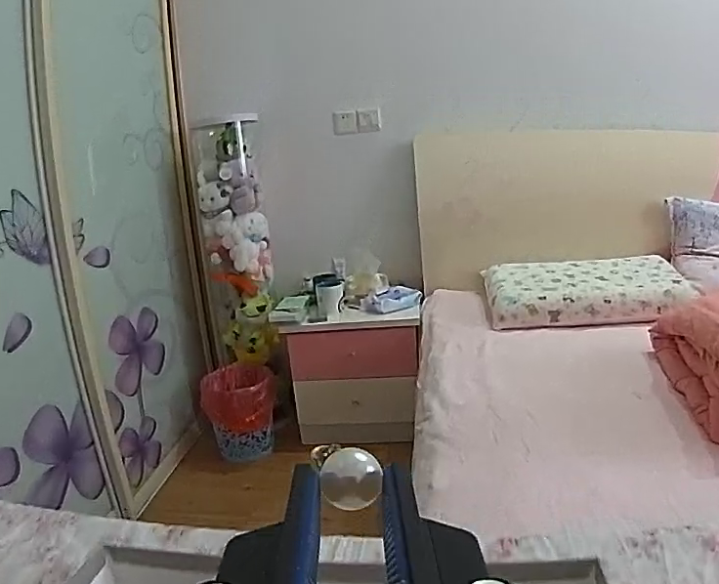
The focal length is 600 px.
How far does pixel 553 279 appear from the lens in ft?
6.116

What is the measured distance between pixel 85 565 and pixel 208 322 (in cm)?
210.7

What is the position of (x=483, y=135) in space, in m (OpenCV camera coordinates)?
(0.438, -0.560, 2.068)

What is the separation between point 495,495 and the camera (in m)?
0.967

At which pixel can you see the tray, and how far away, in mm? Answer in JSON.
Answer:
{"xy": [588, 580], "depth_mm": 308}

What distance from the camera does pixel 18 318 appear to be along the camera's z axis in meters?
1.310

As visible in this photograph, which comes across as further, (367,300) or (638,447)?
(367,300)

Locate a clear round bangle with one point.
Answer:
(351, 479)

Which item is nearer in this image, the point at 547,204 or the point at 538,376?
the point at 538,376

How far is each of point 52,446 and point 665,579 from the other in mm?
1475

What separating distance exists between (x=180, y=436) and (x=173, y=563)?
1.842 m

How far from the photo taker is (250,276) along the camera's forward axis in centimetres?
214.5

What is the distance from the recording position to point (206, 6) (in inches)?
83.60

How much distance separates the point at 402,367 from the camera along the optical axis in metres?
1.968

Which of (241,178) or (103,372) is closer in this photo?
(103,372)

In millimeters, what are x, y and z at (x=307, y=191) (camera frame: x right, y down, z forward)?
(-195, -378, 2248)

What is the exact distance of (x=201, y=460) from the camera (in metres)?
2.044

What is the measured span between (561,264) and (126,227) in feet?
4.748

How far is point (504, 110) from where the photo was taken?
6.834 feet
